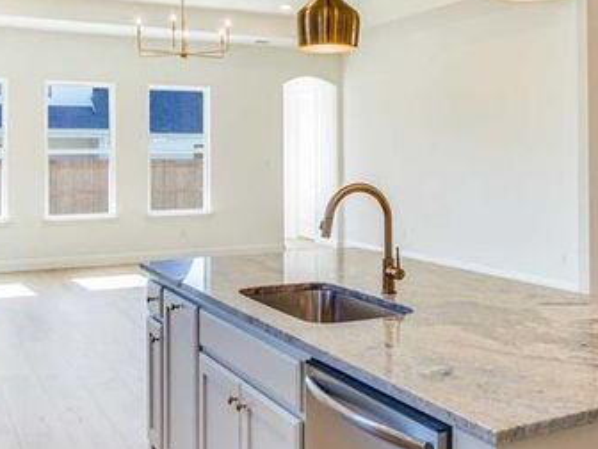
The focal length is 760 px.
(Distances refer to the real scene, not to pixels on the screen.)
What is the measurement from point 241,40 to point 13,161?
2.96m

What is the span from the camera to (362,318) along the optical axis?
2683 mm

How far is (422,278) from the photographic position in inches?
112

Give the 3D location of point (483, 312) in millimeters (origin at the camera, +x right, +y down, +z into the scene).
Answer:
(556, 257, 2277)

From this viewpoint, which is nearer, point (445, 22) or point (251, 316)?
point (251, 316)

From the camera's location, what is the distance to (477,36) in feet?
23.5

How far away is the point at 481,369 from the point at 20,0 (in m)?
7.38

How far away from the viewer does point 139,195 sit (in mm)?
9466

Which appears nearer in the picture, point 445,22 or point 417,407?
point 417,407

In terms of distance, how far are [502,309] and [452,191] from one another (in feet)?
17.8

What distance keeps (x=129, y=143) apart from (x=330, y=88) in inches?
109

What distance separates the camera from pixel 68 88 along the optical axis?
908 cm

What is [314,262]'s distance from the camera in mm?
3281

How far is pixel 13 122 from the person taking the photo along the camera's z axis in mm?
8745

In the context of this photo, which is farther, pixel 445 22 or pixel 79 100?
pixel 79 100

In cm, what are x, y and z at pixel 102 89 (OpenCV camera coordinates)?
(-235, -165, 923)

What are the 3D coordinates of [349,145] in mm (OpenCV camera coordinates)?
(664, -1030, 9586)

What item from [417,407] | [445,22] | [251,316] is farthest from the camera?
[445,22]

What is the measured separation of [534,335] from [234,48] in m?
8.19

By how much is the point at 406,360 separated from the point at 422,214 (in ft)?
21.1

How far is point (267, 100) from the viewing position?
994 centimetres

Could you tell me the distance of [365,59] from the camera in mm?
9065

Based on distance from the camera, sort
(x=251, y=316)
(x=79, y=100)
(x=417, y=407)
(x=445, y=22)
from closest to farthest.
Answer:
(x=417, y=407), (x=251, y=316), (x=445, y=22), (x=79, y=100)
